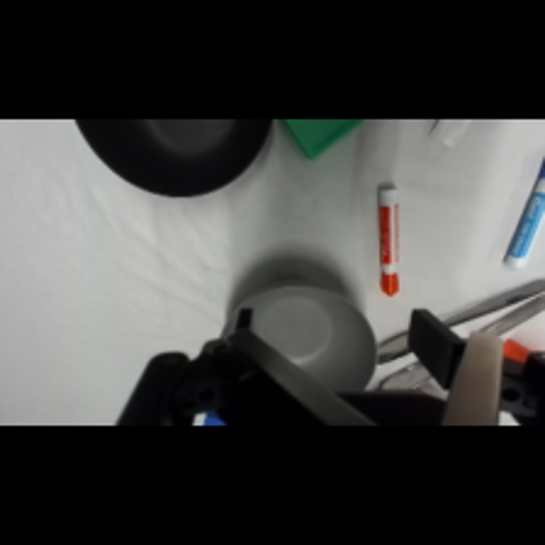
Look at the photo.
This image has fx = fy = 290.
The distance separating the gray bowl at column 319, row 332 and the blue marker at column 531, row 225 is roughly 26.3 cm.
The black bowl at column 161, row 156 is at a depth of 30.9 cm.
